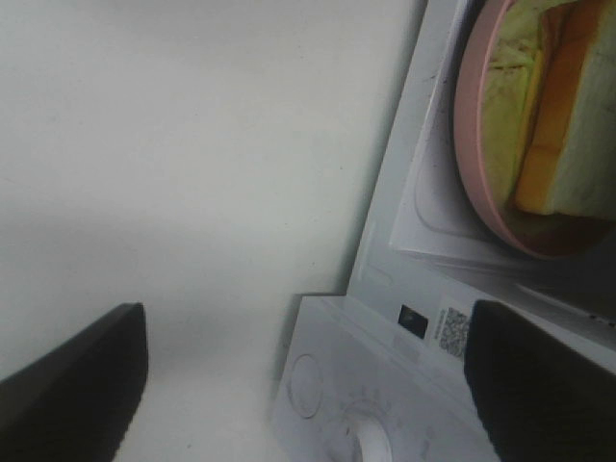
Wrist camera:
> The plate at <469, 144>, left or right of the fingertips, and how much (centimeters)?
Right: 10 centimetres.
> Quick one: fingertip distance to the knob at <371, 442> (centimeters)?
About 14 centimetres.
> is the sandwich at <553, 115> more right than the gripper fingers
Yes.
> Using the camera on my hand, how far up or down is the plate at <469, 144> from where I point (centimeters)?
Up: 1 centimetre.
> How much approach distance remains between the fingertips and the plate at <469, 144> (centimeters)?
About 17 centimetres.
